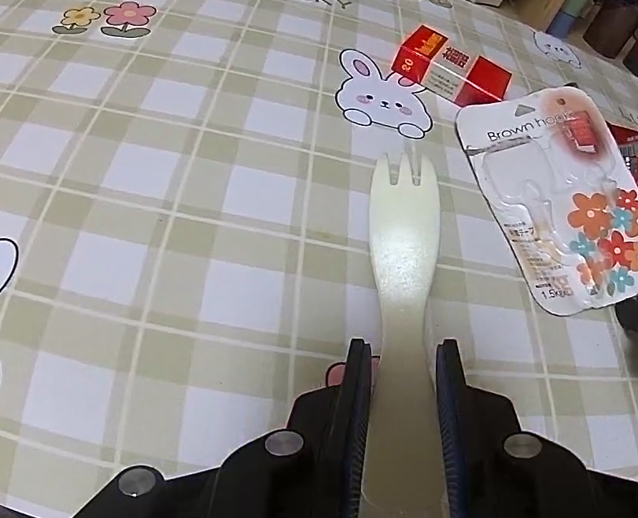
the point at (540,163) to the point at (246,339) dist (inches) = 9
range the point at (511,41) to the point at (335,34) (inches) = 9
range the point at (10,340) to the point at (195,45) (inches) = 9
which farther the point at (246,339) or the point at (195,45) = point at (195,45)
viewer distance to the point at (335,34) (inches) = 15
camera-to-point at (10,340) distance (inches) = 7
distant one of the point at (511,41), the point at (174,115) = point at (511,41)
